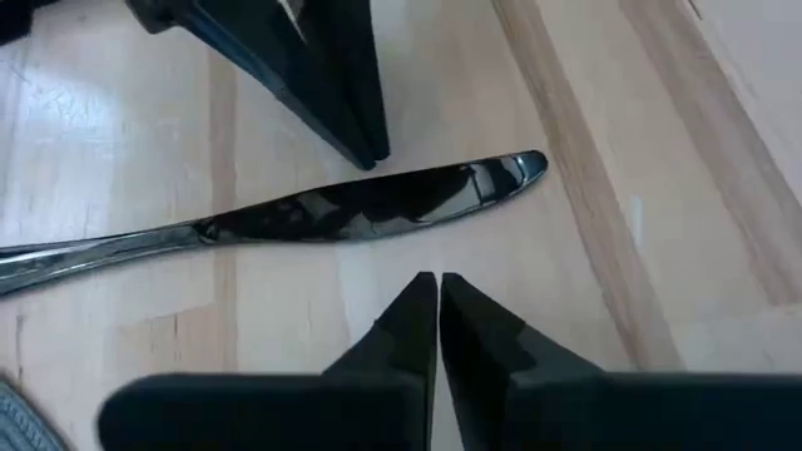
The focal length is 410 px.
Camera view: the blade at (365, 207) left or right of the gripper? Left.
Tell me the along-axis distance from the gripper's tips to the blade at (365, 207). 3.2 cm.
